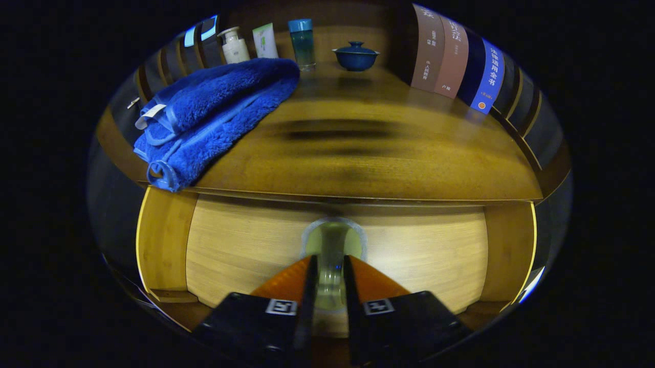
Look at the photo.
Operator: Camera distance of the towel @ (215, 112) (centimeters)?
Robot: 9.4cm
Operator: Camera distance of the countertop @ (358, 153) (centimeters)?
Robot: 10.4cm
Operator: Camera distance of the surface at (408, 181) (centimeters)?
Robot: 9.2cm
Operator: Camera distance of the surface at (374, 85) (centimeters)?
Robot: 16.2cm
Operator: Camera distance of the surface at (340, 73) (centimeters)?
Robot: 18.4cm
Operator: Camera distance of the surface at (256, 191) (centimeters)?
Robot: 9.1cm
